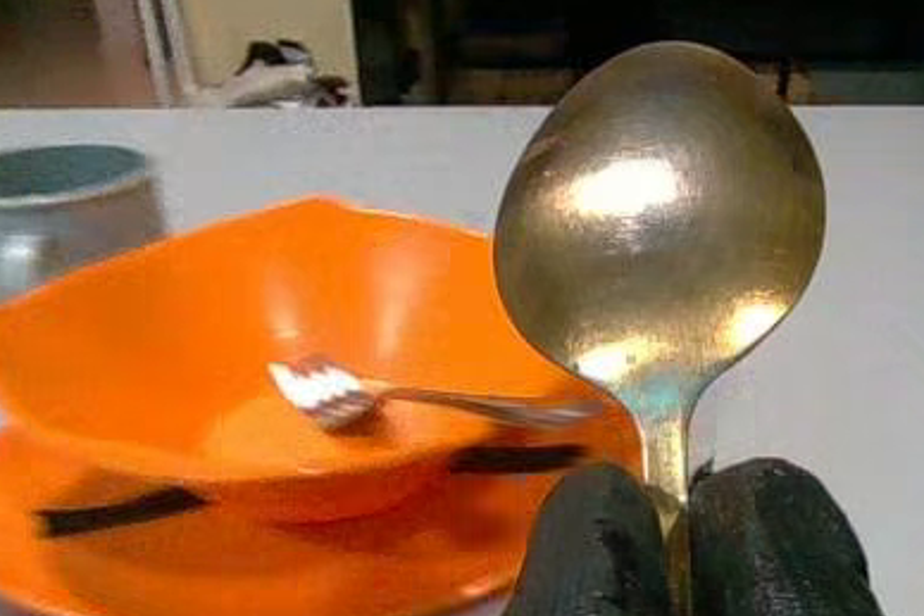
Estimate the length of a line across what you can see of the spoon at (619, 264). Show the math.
Physical span ≈ 4.0 cm
Opposite edges: (501, 208), (766, 333)
Apparent span = √((766 - 501)² + (333 - 208)²) = 293 px
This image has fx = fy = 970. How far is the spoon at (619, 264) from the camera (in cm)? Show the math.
Depth = focal length · physical span / apparent span = 970 · 4.0 / 293 = 13.2 cm
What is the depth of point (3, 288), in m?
0.353
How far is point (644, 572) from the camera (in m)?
0.076
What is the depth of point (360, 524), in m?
0.306
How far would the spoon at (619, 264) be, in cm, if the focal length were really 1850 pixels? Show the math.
Depth = focal length · physical span / apparent span = 1850 · 4.0 / 293 = 25.3 cm
